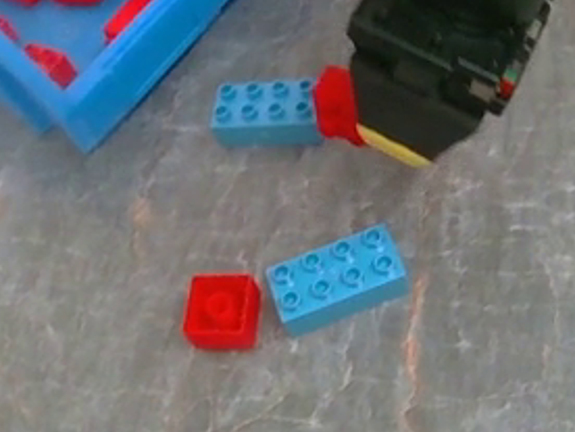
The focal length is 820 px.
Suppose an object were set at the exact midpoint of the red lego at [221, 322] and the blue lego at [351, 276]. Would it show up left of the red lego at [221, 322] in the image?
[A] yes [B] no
[B]
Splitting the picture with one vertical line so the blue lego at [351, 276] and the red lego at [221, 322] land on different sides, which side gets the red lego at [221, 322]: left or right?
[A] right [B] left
[B]
